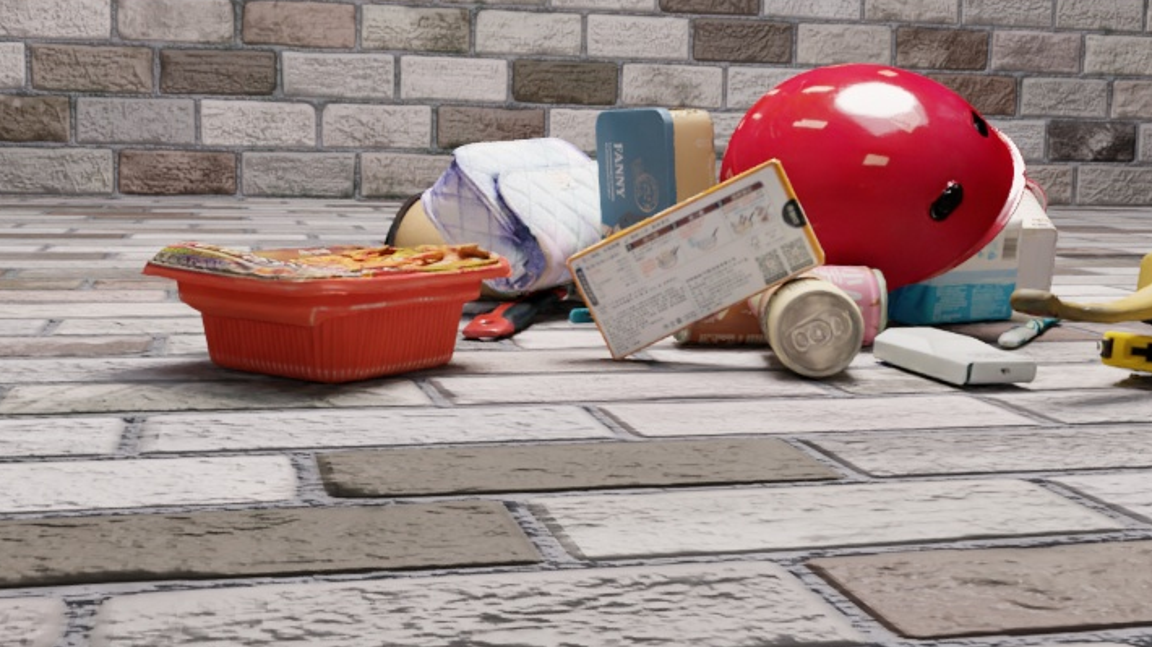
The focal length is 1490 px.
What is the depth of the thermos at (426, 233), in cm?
132.2
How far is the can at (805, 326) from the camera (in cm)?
96.8
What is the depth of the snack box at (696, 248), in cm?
96.8
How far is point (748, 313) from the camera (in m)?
1.030
